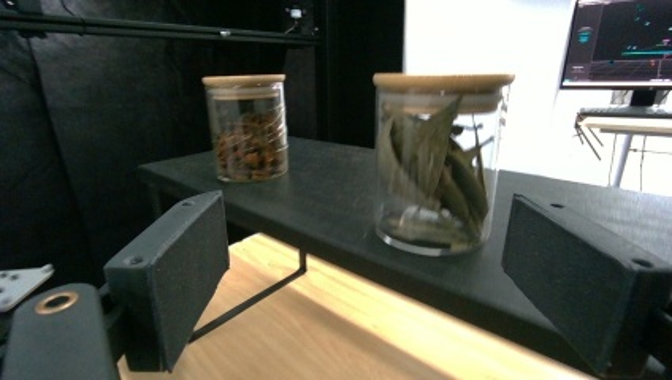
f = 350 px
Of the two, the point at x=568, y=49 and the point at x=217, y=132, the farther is the point at x=568, y=49.
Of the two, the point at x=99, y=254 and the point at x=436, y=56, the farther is the point at x=436, y=56.
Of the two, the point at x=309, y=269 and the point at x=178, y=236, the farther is the point at x=309, y=269.
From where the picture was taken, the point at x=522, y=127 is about 1580 mm away.
